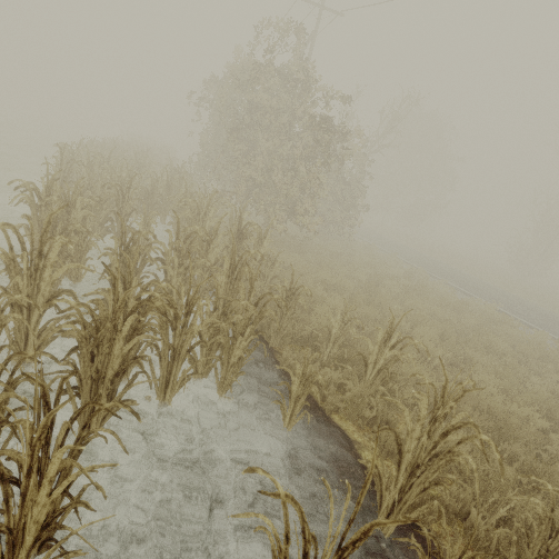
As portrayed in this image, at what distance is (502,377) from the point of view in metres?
7.79

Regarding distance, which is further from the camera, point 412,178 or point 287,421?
point 412,178

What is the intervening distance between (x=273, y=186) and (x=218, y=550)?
1373 cm

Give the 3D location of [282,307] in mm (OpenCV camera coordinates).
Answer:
(38, 500, 6351)

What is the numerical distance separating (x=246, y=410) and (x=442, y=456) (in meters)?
2.46

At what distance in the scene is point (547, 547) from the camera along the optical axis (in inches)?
127

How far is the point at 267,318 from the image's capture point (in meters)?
6.18

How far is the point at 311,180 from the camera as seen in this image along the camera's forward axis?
43.2 feet

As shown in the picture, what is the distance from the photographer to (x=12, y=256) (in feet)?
11.7

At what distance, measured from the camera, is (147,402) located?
432 cm

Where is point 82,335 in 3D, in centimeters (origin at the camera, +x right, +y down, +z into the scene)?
(-178, 50, 306)

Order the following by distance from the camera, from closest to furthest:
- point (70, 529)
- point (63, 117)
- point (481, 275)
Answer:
1. point (70, 529)
2. point (481, 275)
3. point (63, 117)

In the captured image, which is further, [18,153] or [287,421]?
[18,153]

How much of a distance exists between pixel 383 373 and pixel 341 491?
1725 millimetres

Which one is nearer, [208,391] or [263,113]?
[208,391]

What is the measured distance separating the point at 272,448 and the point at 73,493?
7.12 feet

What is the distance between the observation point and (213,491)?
3.48 metres

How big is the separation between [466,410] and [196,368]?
4.04 meters

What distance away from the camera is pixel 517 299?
67.4 ft

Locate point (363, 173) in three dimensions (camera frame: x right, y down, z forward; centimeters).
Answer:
(466, -591, 2057)

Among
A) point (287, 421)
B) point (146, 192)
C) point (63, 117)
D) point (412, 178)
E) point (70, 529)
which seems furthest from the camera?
point (63, 117)

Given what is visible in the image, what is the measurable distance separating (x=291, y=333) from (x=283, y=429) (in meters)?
2.04
